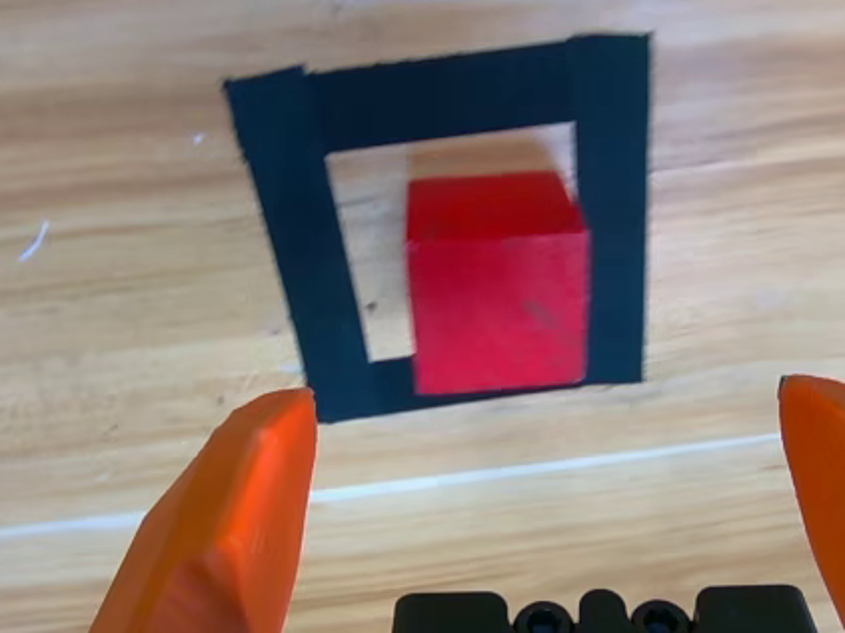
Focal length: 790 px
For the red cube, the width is 1.5 inches.
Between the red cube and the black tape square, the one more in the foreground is the red cube.
